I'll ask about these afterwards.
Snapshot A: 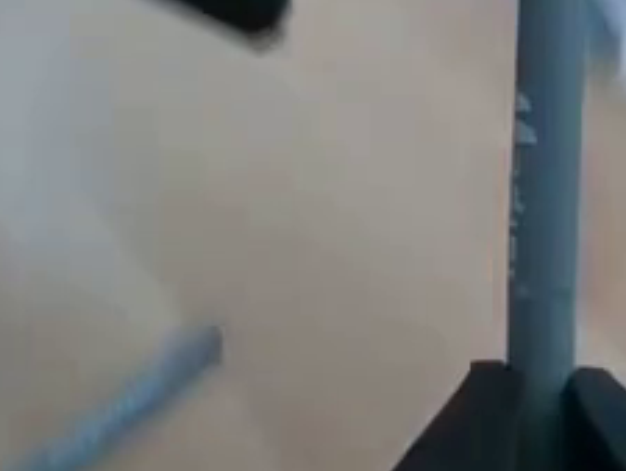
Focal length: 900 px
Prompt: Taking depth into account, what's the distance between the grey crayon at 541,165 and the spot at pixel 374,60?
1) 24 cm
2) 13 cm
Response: 1)

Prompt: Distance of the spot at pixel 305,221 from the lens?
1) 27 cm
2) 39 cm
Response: 1)

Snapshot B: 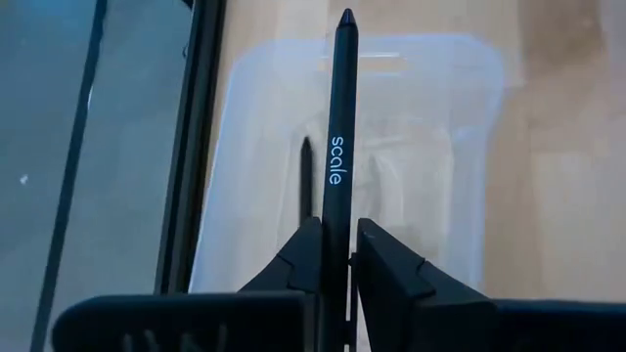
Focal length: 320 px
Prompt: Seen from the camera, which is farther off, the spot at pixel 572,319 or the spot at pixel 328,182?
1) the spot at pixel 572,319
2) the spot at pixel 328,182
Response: 2)

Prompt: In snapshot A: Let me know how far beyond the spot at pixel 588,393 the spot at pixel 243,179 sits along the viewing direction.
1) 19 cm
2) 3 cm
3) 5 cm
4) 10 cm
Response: 1)

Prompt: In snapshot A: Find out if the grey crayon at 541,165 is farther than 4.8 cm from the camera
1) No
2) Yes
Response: 2)

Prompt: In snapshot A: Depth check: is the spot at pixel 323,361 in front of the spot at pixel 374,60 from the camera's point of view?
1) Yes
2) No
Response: 1)

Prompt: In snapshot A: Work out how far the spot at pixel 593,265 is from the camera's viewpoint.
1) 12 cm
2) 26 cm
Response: 2)

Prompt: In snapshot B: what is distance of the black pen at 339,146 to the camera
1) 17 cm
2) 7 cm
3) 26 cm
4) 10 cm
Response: 4)

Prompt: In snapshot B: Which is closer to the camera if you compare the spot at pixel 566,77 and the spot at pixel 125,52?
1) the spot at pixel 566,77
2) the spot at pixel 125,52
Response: 1)

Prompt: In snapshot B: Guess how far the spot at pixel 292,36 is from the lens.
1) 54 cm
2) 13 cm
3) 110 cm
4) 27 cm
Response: 4)

